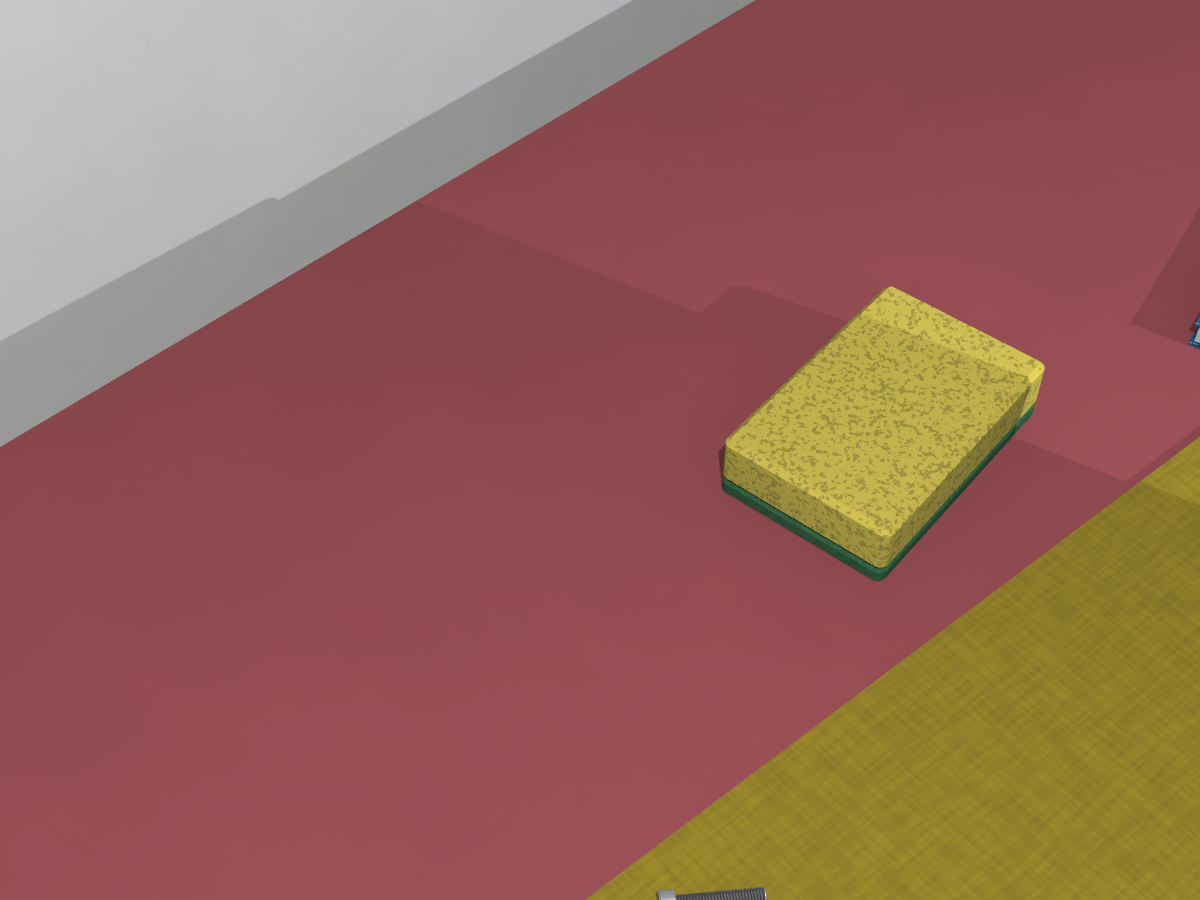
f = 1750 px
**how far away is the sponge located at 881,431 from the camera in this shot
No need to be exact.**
Its depth is about 58cm.

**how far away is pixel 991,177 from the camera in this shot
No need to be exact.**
Its depth is about 71cm.

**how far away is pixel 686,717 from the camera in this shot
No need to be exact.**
Its depth is about 54cm.

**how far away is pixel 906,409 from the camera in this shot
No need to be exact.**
Its depth is about 59cm.

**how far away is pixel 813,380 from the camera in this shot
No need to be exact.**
Its depth is about 60cm.

